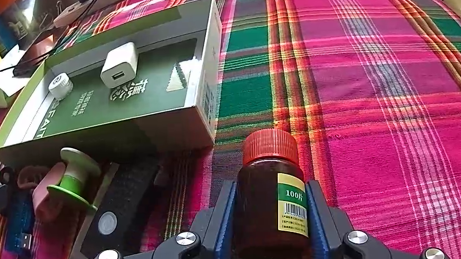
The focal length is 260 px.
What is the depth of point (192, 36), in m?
0.239
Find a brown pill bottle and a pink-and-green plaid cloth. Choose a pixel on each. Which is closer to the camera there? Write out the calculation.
Brown pill bottle: at (271, 203), depth ≈ 9.5 cm
Pink-and-green plaid cloth: at (417, 101), depth ≈ 15.3 cm
Comparison: 9.5 < 15.3
Closer to the camera: brown pill bottle
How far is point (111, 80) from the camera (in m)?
0.204
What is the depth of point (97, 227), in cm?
10.5
